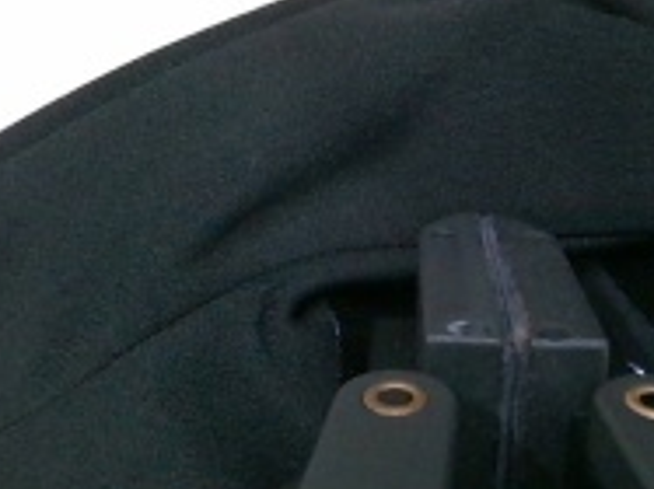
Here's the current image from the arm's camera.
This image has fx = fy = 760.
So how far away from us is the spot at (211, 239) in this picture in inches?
around 4.5 in

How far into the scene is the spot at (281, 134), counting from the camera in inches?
around 4.6 in

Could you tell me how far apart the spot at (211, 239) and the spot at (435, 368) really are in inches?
around 1.9 in

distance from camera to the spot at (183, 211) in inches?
around 4.6 in

